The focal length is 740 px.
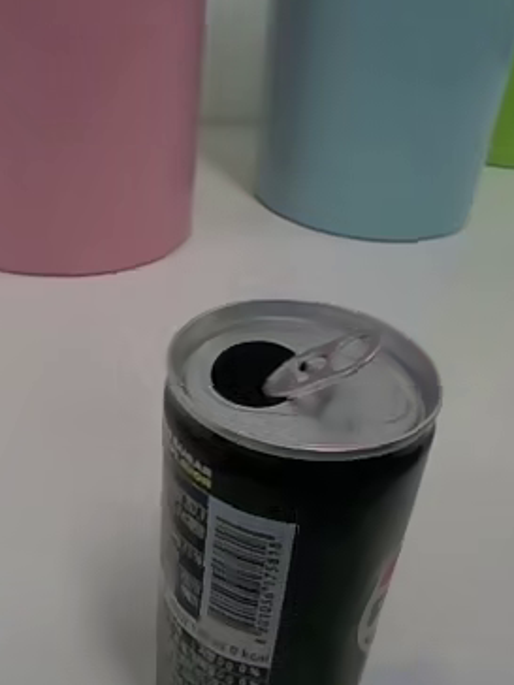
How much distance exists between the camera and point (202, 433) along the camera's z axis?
12.6 centimetres

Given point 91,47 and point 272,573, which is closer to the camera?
point 272,573

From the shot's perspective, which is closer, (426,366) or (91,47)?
(426,366)

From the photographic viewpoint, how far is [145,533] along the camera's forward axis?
23.7cm

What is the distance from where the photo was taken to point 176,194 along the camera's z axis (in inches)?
16.12

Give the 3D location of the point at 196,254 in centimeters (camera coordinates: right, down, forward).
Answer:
(-3.5, -5.0, 43.0)

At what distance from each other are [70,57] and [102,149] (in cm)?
4.4

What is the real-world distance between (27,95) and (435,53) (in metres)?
0.22

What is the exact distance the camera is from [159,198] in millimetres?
397

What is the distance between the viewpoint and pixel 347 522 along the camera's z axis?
0.13 meters

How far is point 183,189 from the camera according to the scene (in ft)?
1.36

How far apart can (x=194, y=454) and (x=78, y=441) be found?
0.16 metres

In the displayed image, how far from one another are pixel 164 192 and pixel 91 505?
0.20m

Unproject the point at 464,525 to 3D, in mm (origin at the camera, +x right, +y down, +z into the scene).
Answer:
(71, 63, 250)

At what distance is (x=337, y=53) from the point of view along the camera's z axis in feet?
1.40

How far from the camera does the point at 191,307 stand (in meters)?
0.38

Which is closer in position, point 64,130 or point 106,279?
point 64,130
